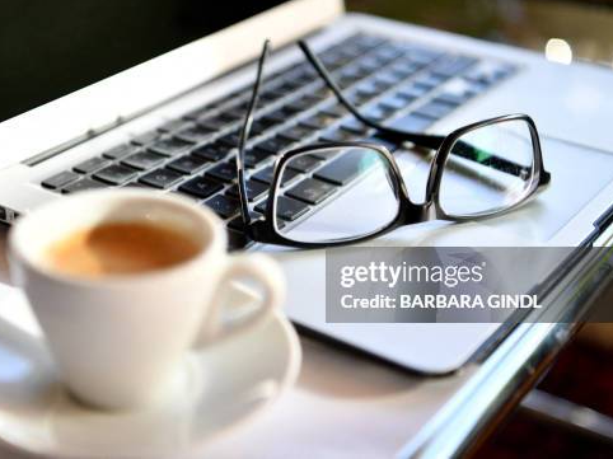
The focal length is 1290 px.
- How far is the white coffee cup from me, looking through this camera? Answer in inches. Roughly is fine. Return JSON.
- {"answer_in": 16}
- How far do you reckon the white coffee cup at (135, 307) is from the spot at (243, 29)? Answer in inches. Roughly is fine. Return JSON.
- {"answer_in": 11}
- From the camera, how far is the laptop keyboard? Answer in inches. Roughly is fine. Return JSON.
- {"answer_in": 24}
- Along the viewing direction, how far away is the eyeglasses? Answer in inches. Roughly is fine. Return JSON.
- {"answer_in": 22}
